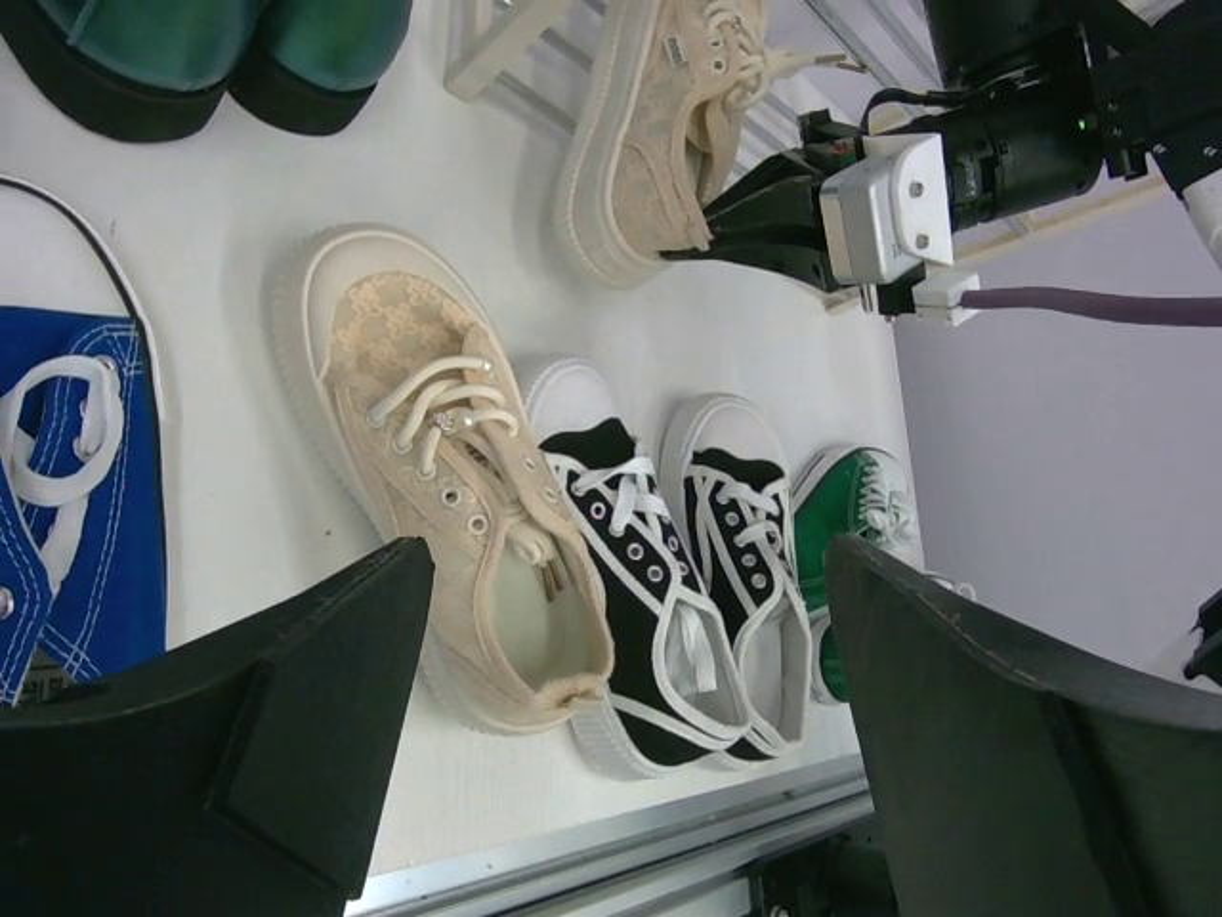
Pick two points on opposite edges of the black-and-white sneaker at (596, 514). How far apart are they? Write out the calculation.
Physical size ≈ 23.2 cm
Opposite edges: (547, 361), (677, 767)
Size in pixels = √((677 - 547)² + (767 - 361)²) = 426 px
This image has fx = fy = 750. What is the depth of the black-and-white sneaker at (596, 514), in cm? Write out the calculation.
Distance = focal length · physical size / size in pixels = 750 · 23.2 / 426 = 40.8 cm
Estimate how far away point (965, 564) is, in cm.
81.8
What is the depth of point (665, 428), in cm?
53.2
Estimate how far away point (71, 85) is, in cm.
29.0
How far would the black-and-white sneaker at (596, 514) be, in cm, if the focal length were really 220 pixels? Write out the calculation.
Distance = focal length · physical size / size in pixels = 220 · 23.2 / 426 = 12.0 cm
